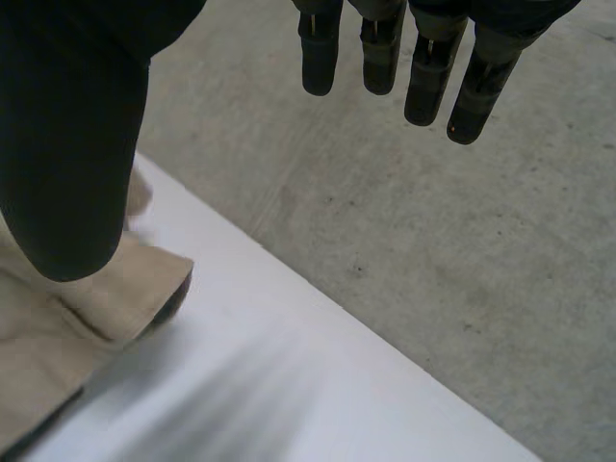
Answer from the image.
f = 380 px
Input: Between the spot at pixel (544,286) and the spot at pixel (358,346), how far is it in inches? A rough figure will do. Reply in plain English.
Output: Going straight from the spot at pixel (358,346) to the spot at pixel (544,286) covers 12 in.
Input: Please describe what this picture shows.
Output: The picture shows the black fingers of a robotic hand above a white surface, with a tan, fabric-like item at the left and a grey, concrete-like floor beyond the surface's edge.
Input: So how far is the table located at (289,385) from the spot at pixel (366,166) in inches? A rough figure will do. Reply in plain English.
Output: Going straight from the table located at (289,385) to the spot at pixel (366,166) covers 15 in.
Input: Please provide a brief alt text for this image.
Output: Black robotic hand above a white surface
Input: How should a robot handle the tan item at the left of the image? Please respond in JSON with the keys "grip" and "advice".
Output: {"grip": "gentle pinch on a fold or edge", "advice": "The item looks like soft fabric, so lift it slowly and allow for it to change shape."}
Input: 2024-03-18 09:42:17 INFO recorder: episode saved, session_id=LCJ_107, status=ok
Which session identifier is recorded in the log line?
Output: The recorded session identifier is LCJ_107.
